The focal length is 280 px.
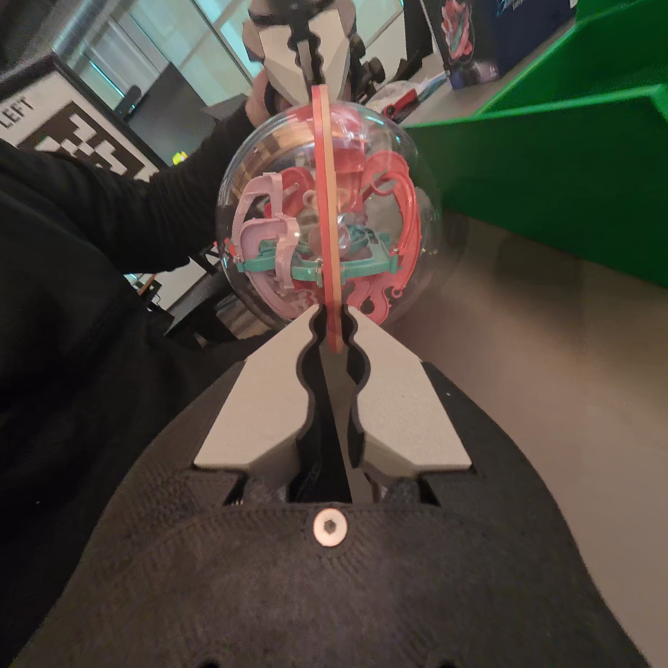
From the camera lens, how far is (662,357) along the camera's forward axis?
0.13 metres

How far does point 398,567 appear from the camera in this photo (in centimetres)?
4.5

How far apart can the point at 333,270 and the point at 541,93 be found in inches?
13.58

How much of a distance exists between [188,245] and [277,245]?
36.2 centimetres

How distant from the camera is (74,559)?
180 millimetres

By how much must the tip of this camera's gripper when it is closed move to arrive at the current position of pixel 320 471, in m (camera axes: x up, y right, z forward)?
(-0.114, -0.010, 0.049)

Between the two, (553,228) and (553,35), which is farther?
(553,35)

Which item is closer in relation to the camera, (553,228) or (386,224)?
(386,224)

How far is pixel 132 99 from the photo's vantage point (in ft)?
9.28

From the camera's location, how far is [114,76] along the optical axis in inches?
143.14

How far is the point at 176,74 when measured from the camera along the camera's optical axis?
2829 millimetres

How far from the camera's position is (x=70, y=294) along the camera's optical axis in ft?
0.82

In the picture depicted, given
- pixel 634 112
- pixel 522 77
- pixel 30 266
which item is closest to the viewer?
pixel 634 112

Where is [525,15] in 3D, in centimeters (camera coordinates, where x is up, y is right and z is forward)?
(46.2, 27.8, 40.7)

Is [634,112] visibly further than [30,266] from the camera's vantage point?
No

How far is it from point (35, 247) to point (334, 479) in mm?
317

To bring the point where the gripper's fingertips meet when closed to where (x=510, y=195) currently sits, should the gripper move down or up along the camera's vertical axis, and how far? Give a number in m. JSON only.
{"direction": "up", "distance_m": 0.078}

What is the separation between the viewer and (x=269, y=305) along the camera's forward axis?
0.16 metres

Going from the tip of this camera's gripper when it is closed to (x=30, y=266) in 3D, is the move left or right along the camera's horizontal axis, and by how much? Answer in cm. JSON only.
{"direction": "left", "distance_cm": 25.3}

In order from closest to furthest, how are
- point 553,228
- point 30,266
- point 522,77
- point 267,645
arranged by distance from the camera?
point 267,645 → point 553,228 → point 30,266 → point 522,77

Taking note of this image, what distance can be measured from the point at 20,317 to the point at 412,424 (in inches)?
11.56

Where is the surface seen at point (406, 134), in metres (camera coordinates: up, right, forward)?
(0.113, 0.041, 0.160)

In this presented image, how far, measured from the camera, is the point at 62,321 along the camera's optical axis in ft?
0.78

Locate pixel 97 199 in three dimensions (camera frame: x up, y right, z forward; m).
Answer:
(0.166, -0.292, 0.345)

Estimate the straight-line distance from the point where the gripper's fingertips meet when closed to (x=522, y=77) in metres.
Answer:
0.33

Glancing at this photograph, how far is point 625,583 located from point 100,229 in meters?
0.51

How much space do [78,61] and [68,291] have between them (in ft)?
18.20
